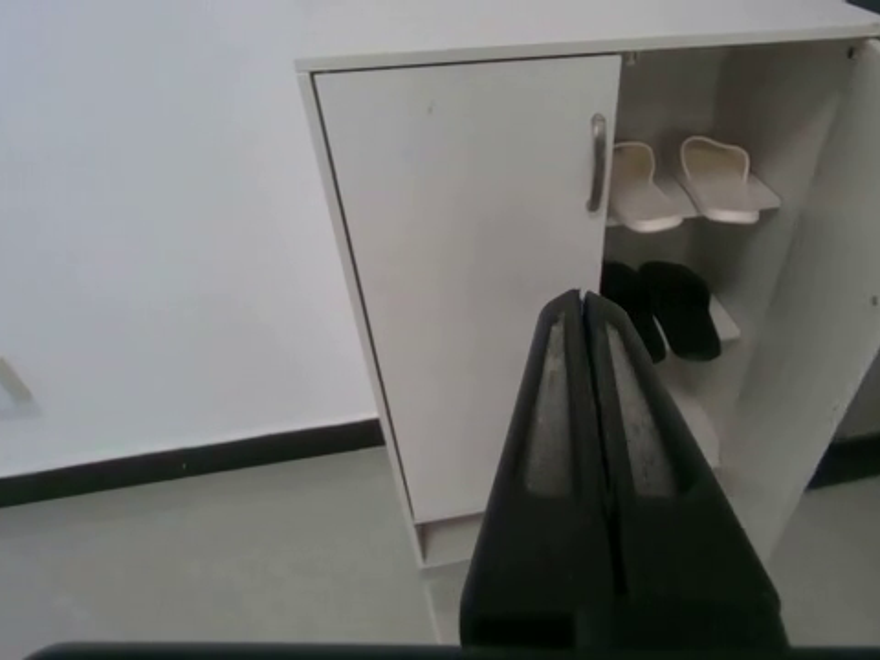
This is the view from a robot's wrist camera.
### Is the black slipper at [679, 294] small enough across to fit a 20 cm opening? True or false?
true

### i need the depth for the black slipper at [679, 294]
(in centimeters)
98.8

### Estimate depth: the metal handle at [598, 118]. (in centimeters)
58.0

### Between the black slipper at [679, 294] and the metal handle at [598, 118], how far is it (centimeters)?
46.9

